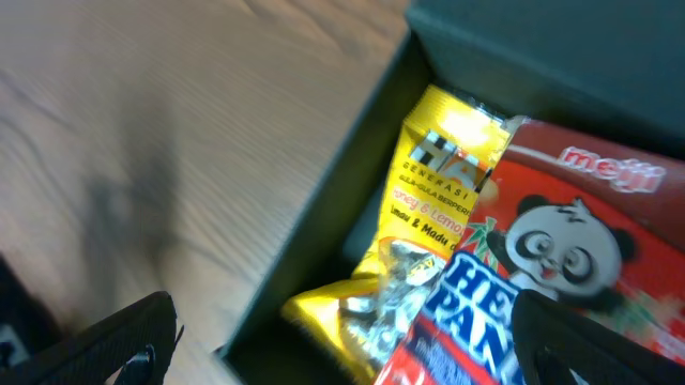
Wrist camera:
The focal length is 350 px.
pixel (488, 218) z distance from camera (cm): 11.6
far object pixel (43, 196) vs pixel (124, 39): pixel (43, 196)
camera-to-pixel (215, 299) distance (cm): 27.6
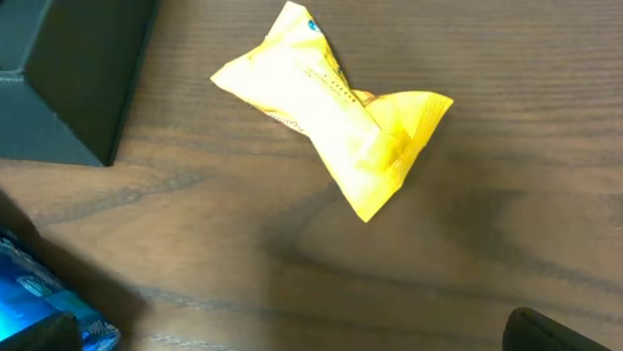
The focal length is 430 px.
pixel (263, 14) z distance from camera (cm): 26.5
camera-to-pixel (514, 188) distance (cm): 22.3
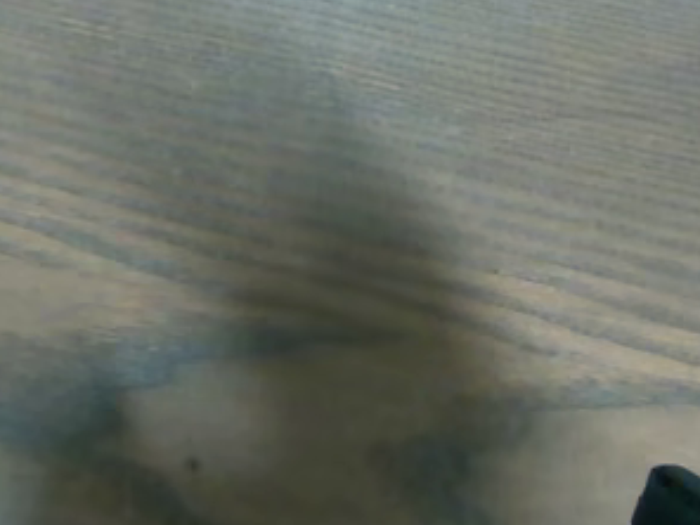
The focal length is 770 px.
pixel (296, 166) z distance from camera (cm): 22.0
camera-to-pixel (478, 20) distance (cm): 25.3
